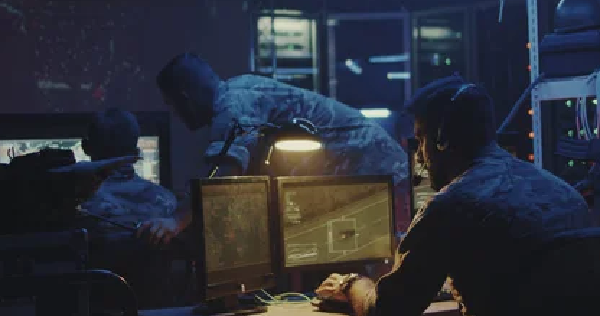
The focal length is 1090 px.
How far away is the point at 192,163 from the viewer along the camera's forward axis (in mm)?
6781

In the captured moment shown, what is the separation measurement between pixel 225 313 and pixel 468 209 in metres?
0.98

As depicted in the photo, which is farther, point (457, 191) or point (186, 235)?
point (186, 235)

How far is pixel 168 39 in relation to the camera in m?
6.72

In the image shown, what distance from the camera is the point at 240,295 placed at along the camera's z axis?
12.1 feet

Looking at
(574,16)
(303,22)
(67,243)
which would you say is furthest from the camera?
(303,22)

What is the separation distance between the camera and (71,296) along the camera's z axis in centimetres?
277

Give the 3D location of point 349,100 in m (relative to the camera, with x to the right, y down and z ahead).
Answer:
(0.51, -0.59, 11.13)

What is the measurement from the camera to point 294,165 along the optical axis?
4.67 m

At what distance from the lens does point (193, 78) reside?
4506 mm

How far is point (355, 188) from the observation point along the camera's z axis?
3.93 m

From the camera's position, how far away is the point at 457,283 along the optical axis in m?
2.88

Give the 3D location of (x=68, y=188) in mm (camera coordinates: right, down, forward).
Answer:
(-534, 70, 2541)

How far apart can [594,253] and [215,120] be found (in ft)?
6.23

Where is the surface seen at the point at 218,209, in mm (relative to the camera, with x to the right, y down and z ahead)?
(-252, 161, 3403)

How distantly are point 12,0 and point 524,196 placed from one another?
4212mm

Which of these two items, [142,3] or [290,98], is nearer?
[290,98]

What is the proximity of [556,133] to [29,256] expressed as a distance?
6143 mm

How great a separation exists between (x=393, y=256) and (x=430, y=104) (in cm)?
111

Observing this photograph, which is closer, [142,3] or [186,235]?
[186,235]

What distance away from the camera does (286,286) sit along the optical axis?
439cm

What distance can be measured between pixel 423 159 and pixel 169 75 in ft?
5.48

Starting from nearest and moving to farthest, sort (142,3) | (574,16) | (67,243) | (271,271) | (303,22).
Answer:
(67,243) → (271,271) → (574,16) → (142,3) → (303,22)
